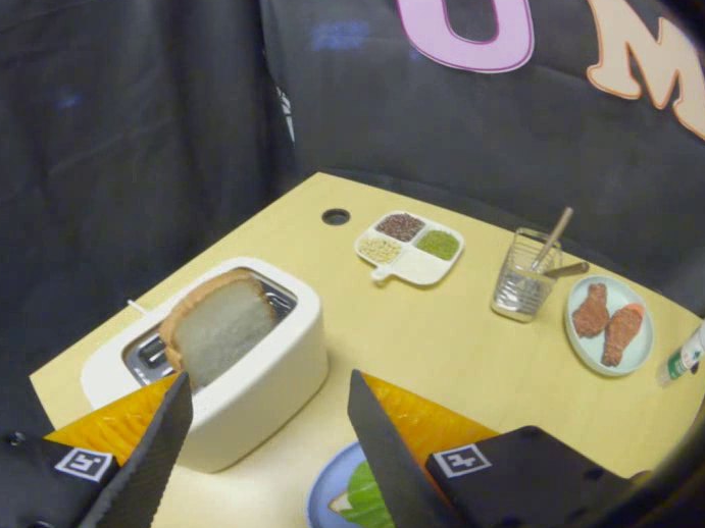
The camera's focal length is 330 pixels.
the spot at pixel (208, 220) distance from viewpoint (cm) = 75.6
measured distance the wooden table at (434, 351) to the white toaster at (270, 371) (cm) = 26.1
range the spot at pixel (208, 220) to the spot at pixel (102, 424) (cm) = 75.6
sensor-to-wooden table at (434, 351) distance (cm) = 42.8
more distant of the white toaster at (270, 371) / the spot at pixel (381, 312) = spot at pixel (381, 312)
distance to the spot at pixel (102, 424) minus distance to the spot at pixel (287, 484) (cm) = -20.6
